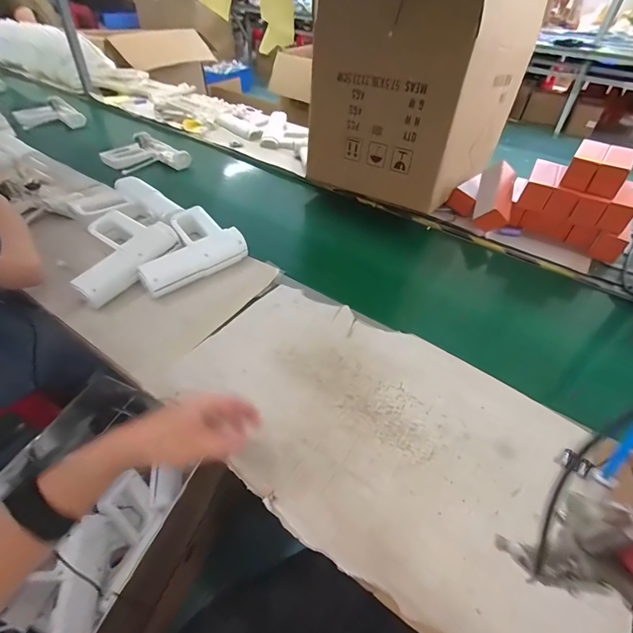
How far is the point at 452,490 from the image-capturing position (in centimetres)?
46.4

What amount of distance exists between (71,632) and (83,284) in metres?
0.590

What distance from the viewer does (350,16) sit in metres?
0.752

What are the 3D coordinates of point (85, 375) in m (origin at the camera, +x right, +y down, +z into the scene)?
(-0.739, 0.189, 1.166)

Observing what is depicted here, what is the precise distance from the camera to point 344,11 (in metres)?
0.753

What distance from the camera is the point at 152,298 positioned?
69.1 centimetres

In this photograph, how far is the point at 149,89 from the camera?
1.649 m

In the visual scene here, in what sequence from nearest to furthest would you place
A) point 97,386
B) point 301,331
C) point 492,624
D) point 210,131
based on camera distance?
1. point 492,624
2. point 301,331
3. point 97,386
4. point 210,131

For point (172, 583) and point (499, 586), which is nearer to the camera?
point (499, 586)

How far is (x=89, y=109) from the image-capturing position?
1586 mm

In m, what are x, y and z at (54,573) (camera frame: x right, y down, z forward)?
(-0.467, 0.460, 0.650)

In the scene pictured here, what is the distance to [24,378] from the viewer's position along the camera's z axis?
80.1cm

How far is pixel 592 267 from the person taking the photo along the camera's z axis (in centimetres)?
83.0

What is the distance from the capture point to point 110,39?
2.009 meters

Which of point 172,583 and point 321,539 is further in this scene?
point 172,583

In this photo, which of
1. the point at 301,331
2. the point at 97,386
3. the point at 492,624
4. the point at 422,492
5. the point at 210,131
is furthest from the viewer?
the point at 210,131

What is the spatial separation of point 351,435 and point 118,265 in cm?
52.3

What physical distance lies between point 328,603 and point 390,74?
959 mm

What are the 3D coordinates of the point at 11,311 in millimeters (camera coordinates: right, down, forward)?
(-655, -10, 781)

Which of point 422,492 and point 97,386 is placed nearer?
point 422,492

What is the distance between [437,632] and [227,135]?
147.9 centimetres

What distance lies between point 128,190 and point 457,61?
29.82 inches

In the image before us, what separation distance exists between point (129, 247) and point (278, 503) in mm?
545
